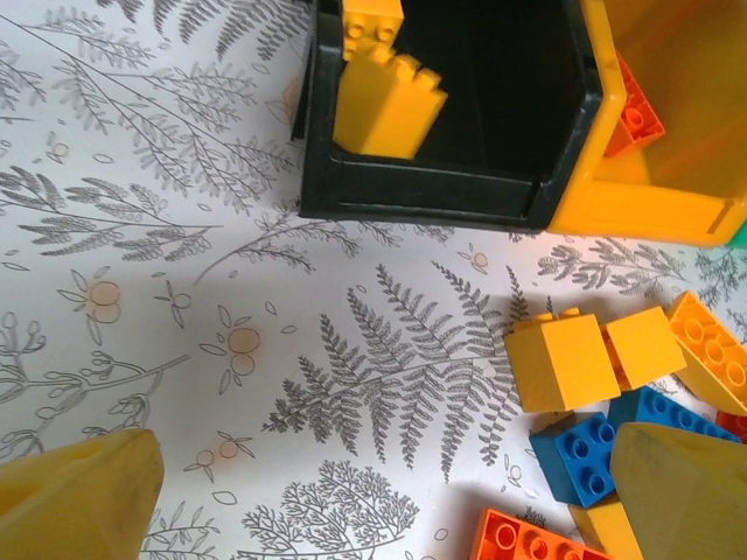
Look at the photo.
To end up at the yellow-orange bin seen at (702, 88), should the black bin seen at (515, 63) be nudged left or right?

right

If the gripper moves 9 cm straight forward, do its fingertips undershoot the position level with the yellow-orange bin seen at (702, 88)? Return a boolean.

True

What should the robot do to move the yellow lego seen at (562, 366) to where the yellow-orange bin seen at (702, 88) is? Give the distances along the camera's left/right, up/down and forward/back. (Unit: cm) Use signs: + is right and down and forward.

(11, -15, 6)

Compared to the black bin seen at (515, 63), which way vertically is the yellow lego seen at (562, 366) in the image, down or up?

down

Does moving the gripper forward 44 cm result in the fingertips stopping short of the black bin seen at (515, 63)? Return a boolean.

False

